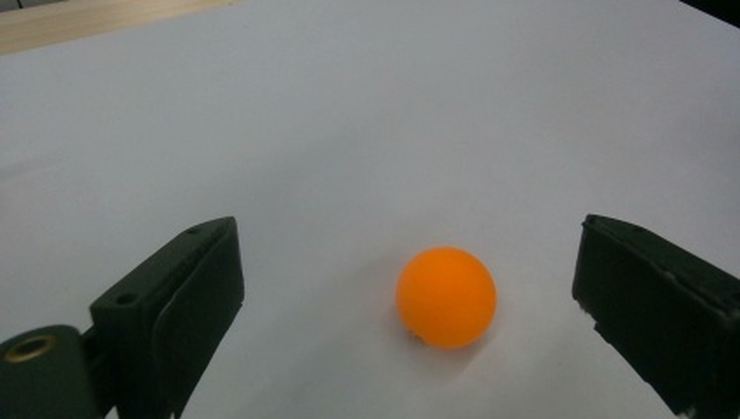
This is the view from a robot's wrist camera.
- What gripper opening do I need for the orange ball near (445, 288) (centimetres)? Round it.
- 4 cm
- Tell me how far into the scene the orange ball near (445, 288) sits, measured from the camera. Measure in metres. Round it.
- 0.14 m
